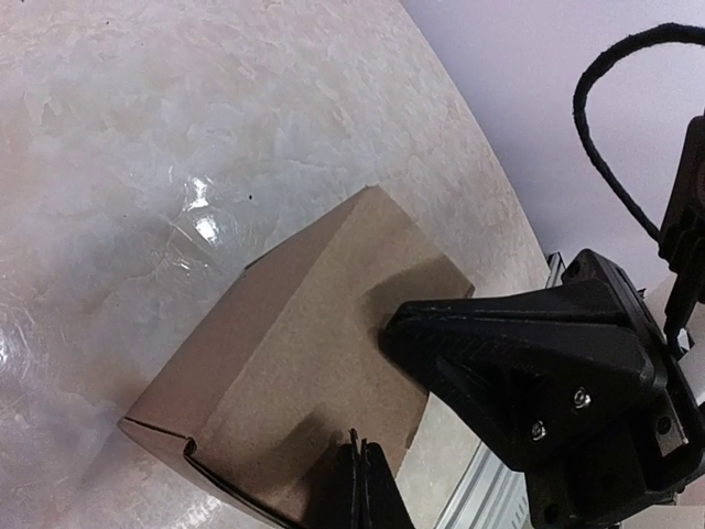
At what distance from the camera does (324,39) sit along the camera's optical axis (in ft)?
1.103

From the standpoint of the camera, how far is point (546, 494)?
0.110m

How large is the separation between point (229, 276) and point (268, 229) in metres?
0.041

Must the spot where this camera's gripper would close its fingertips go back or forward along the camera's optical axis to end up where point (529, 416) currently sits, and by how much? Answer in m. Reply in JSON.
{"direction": "forward", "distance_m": 0.024}

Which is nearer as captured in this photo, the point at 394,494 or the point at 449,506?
the point at 394,494

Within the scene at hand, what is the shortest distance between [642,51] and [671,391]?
1.862 ft

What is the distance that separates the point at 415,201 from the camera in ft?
1.145

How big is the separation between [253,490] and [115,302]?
122mm

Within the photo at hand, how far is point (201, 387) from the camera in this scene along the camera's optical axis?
98mm

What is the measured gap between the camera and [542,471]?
11.6 cm

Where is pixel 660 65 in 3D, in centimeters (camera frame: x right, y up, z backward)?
(45.0, 29.2, -39.1)

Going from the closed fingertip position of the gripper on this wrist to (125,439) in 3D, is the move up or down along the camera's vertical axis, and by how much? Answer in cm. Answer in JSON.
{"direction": "down", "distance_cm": 2.6}

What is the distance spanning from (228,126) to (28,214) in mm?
135

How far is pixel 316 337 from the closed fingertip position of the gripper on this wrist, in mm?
34

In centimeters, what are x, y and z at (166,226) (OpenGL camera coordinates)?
(-9.6, 2.0, -18.4)

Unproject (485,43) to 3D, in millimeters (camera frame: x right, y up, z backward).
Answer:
(215, 361, -540)

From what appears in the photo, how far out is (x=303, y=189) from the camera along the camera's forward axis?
258mm

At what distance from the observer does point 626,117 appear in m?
0.458

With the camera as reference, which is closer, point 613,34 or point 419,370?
point 419,370

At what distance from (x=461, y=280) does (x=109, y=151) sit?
0.598 feet

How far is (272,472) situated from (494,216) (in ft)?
1.452

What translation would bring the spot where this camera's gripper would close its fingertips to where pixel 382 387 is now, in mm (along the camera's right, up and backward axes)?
(7, 15, -15)

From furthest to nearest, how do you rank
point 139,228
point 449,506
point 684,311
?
point 449,506
point 139,228
point 684,311

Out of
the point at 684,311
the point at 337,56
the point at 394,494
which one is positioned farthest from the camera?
the point at 337,56

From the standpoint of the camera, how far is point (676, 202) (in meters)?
0.090

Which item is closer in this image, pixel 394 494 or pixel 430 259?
pixel 394 494

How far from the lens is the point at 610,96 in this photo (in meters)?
0.459
